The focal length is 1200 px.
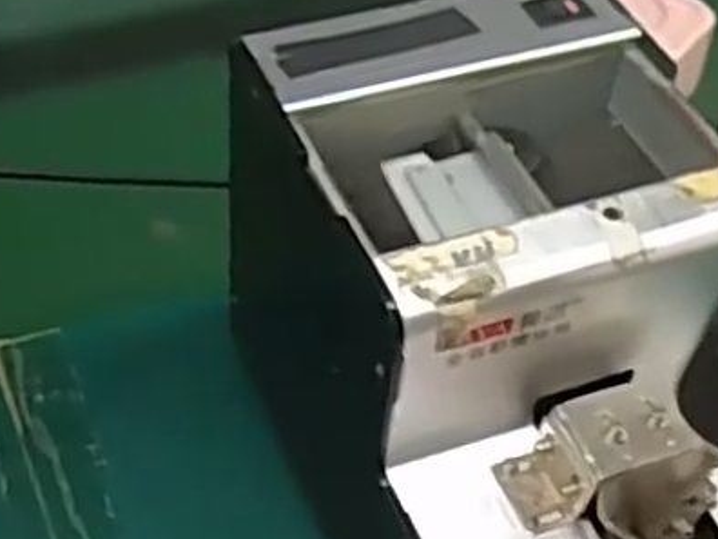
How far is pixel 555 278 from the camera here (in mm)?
315

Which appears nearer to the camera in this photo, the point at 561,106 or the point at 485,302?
the point at 485,302

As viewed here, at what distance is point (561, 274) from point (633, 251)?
22 millimetres

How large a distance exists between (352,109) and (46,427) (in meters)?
0.177

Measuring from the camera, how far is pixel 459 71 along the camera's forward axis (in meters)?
0.376

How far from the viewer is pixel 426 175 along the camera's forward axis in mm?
361

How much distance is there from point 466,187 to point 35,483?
191 mm

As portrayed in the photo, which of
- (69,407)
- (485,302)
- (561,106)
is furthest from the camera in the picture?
(69,407)

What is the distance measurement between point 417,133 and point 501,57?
0.036 meters

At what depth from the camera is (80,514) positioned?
41.9 cm

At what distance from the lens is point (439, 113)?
14.82 inches

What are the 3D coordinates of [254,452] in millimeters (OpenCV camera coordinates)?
(-39, 69, 444)

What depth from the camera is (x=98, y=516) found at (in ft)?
1.374

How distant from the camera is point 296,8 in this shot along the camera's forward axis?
72.3cm

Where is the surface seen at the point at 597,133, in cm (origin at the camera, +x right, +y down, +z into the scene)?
(8.0, -4.5, 40.8)

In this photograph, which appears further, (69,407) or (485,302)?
(69,407)

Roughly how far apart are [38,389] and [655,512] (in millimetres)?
240

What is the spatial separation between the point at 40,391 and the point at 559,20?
23.3 centimetres

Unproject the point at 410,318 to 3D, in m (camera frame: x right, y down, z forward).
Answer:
(0.013, 0.012, 0.302)

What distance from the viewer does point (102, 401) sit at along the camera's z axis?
45.5 centimetres

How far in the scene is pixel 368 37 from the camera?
0.375 m

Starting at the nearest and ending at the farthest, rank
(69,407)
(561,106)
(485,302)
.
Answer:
(485,302) → (561,106) → (69,407)
